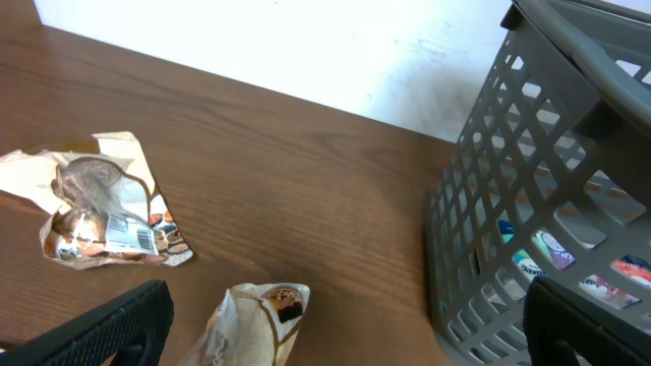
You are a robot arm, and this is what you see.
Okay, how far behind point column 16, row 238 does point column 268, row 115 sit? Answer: 23.4 cm
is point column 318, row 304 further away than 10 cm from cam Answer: yes
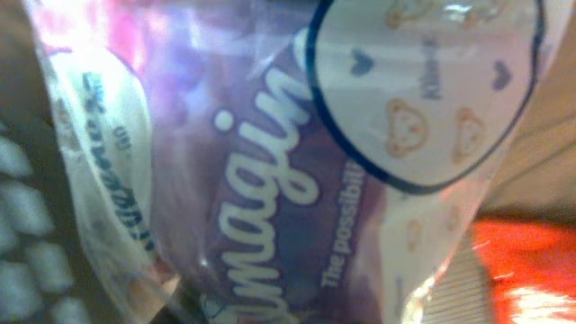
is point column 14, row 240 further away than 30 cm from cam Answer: no
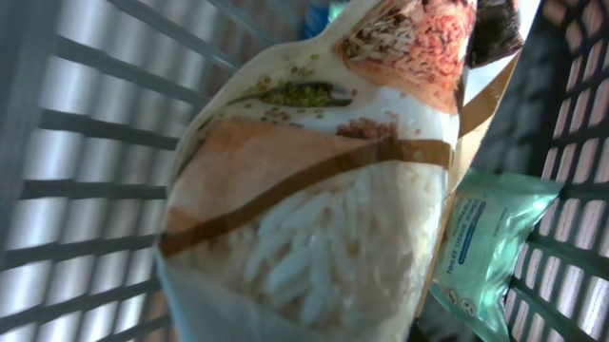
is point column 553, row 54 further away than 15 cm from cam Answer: yes
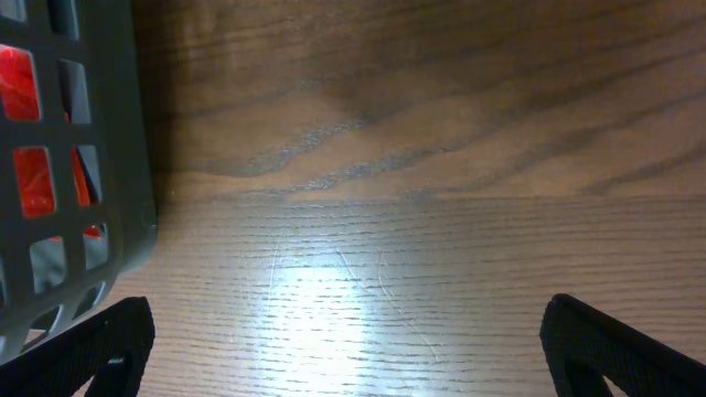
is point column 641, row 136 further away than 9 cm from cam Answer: yes
